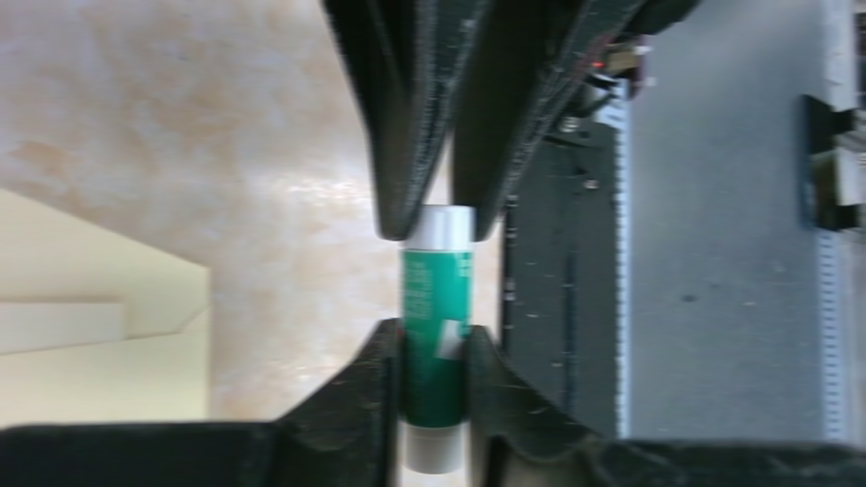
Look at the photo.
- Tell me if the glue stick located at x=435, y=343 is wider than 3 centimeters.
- No
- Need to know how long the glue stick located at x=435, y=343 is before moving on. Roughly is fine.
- 7 centimeters
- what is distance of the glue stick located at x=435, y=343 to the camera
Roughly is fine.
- 13 centimeters
